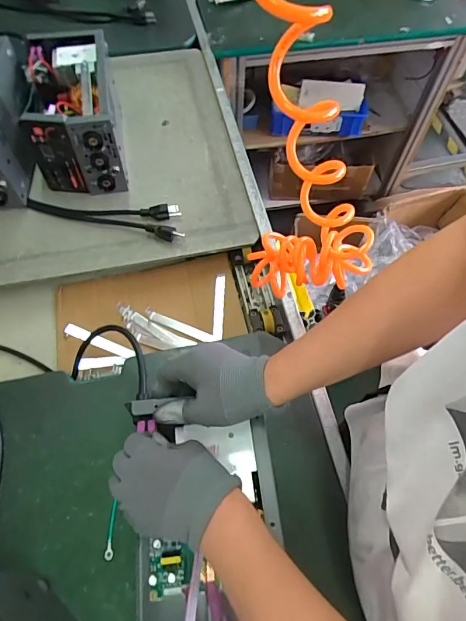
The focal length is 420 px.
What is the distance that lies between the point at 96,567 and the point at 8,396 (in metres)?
0.258

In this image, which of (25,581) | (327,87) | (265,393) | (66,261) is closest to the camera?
(265,393)

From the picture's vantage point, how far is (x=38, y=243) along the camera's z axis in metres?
0.722

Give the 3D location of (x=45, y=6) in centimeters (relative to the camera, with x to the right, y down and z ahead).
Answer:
(-45.8, -74.1, 103.1)

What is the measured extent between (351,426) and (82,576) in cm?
36.2

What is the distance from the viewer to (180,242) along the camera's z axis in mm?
742

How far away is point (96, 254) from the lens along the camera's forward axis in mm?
717

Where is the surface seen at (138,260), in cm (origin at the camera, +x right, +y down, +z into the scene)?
(-16.2, -8.5, 72.1)

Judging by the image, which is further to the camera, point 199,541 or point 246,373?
point 246,373

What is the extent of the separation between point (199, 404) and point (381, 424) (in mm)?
177

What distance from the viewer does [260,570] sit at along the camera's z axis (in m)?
0.299

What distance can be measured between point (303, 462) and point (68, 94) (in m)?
0.724

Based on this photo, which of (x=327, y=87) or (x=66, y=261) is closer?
(x=66, y=261)

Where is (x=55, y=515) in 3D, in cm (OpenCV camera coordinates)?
(-22.0, 25.3, 52.2)

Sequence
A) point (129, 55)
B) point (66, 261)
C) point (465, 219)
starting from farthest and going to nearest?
point (129, 55)
point (66, 261)
point (465, 219)

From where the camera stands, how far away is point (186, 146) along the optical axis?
85.5cm

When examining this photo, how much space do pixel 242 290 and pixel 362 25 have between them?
2.704 ft

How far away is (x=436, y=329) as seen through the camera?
0.349 meters

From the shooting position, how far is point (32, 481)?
0.541 m

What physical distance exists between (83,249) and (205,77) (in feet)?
1.689

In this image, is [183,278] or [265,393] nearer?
[265,393]

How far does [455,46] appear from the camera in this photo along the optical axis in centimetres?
113.5

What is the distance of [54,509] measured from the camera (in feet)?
1.722
